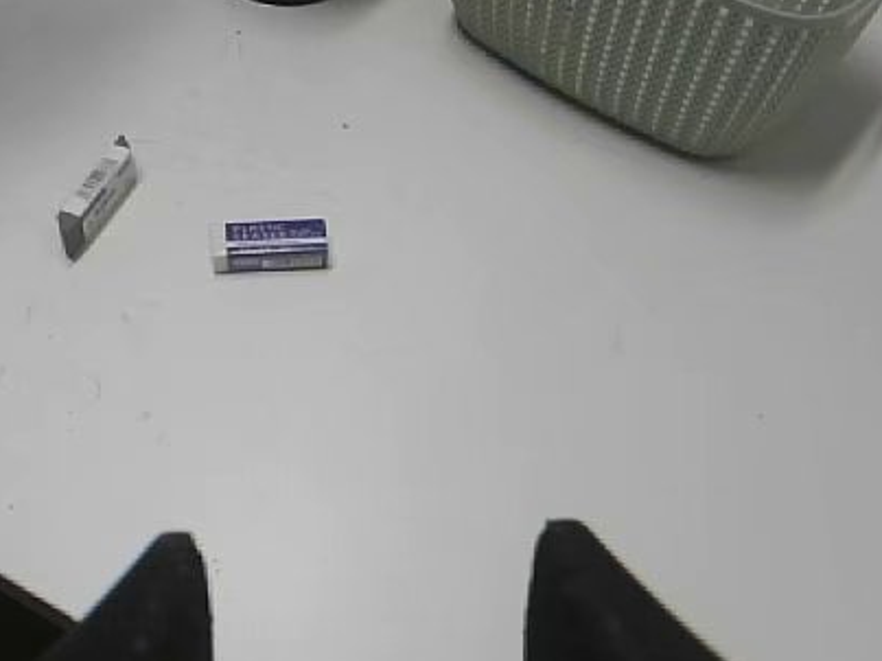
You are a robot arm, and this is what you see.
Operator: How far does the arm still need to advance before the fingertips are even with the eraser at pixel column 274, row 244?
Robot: 325 millimetres from the fingertips.
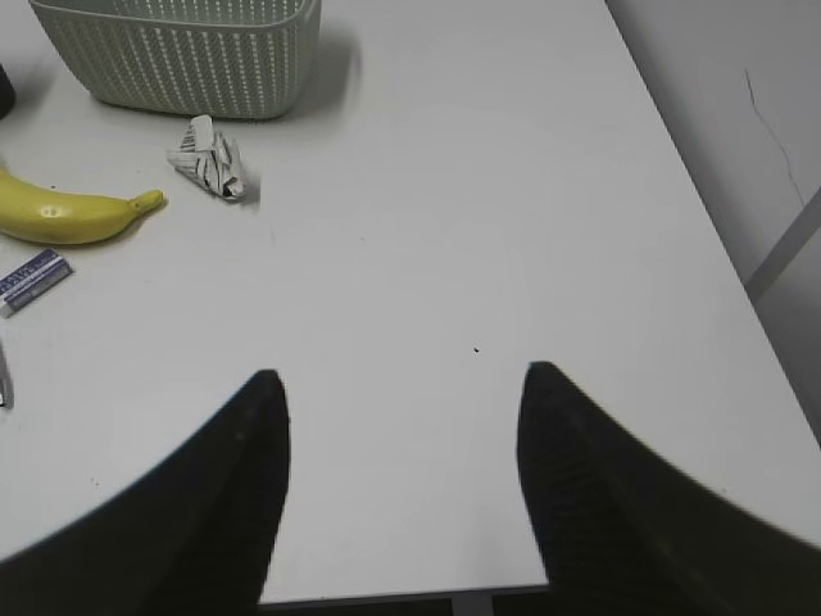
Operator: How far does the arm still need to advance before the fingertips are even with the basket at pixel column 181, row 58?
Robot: 383 millimetres from the fingertips.
